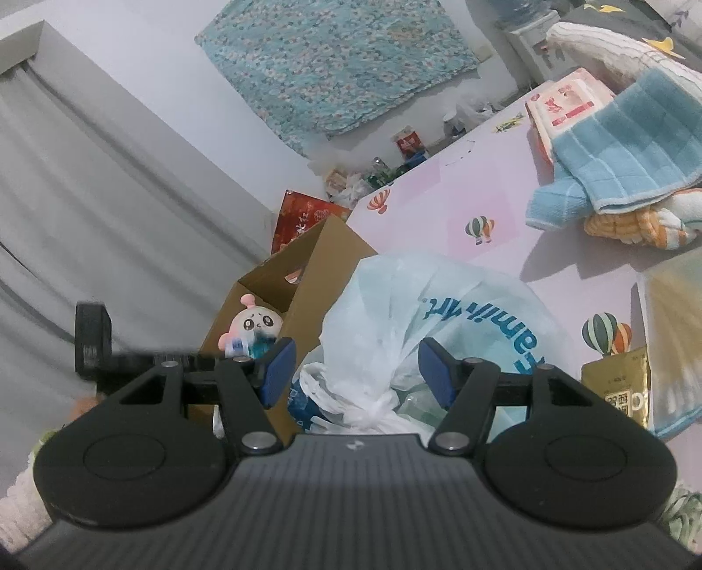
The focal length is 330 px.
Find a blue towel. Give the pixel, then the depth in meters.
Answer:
[623,149], 0.203 meters

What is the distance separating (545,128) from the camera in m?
0.326

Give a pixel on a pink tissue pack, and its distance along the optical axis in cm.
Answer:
(566, 101), 31.3 cm

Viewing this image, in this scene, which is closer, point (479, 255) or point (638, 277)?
point (638, 277)

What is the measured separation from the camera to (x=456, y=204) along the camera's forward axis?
475 millimetres

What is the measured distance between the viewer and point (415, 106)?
5.213 feet

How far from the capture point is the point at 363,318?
0.261 m

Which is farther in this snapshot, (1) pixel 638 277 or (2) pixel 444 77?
(2) pixel 444 77

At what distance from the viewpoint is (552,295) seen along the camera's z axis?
26.6 centimetres

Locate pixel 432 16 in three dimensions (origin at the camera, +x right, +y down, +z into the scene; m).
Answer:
(0.370, -1.312, 1.192)

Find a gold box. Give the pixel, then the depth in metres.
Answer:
(619,386), 0.151 metres

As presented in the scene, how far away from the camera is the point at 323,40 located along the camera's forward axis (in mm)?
1374

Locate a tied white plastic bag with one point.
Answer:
(439, 316)

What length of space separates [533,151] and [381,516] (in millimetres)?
495

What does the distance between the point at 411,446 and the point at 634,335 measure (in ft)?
0.789

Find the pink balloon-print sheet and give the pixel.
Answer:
(430, 193)

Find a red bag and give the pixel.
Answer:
(303, 215)

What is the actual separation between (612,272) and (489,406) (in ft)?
0.835

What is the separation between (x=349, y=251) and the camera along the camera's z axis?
414 millimetres

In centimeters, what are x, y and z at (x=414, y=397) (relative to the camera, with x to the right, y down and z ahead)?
(3.7, 7.7, 20.6)

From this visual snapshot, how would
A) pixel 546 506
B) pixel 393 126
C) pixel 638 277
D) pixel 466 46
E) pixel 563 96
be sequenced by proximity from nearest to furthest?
pixel 546 506 < pixel 638 277 < pixel 563 96 < pixel 466 46 < pixel 393 126

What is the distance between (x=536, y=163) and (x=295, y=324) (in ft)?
1.237

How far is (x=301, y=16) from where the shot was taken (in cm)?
127.5
